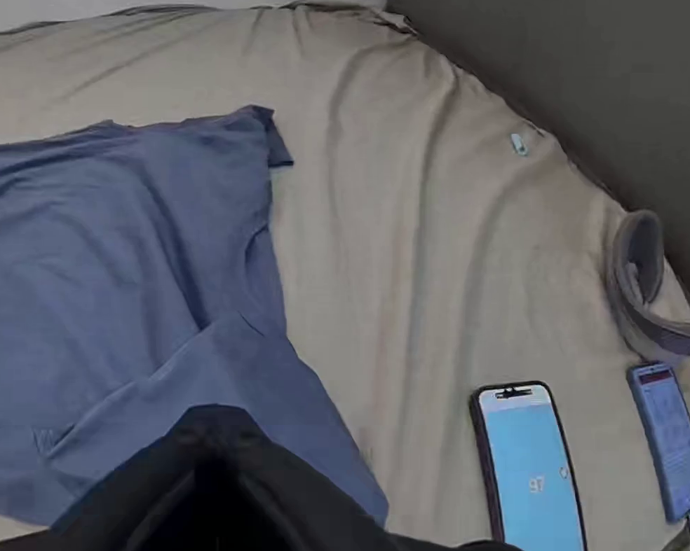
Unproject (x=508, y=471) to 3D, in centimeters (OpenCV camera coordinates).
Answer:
(12.7, 13.8, 26.0)

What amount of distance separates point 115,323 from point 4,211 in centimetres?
22.6

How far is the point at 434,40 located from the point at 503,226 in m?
0.777

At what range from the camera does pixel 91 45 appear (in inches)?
28.36

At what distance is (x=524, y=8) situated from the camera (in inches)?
25.07

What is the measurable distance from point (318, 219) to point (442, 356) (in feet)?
0.604

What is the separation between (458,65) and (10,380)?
1058mm

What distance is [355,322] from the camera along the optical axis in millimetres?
331

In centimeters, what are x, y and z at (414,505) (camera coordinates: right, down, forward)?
(5.5, 14.9, 24.0)

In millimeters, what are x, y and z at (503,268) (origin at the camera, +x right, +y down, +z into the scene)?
(168, -5, 408)

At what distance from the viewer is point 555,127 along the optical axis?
0.665 m

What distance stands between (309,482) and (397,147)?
0.517 m

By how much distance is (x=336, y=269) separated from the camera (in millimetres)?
367

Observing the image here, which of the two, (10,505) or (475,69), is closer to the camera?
(10,505)

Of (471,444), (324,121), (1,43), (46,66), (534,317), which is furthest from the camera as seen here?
(1,43)

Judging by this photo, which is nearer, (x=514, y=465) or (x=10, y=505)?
(x=10, y=505)

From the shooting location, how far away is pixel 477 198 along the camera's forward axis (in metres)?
0.486

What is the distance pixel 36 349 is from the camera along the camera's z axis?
240 mm

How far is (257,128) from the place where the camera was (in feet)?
1.502

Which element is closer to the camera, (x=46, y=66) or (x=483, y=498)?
(x=483, y=498)

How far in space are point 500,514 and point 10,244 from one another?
48.8cm

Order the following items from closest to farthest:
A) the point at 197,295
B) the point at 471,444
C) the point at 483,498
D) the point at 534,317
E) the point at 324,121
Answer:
the point at 483,498
the point at 471,444
the point at 197,295
the point at 534,317
the point at 324,121

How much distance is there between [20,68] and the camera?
1.992ft
